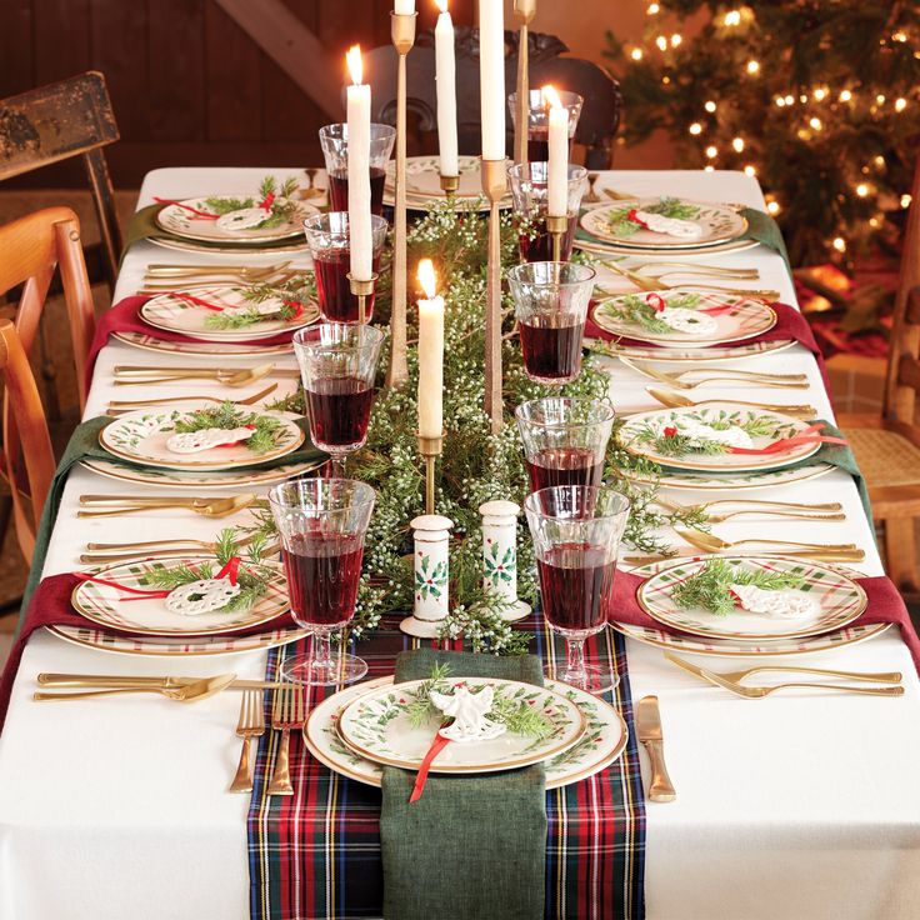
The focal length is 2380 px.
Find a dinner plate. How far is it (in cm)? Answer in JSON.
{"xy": [558, 766], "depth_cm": 195.6}
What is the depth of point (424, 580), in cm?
218.6
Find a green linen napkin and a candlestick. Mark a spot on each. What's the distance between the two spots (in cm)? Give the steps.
Green linen napkin: pixel (96, 453), depth: about 251.9 cm
Candlestick: pixel (398, 218), depth: about 253.4 cm
Offset across the image: about 40.6 cm
Depth offset = 253.4 - 251.9 = 1.5 cm
Straight-line distance = sqrt(offset across the image^2 + depth offset^2) = sqrt(40.6^2 + 1.5^2) = 40.6 cm
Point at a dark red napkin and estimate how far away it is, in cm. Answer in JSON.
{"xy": [775, 334], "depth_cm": 291.0}
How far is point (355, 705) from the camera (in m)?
2.016
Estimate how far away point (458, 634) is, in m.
2.154
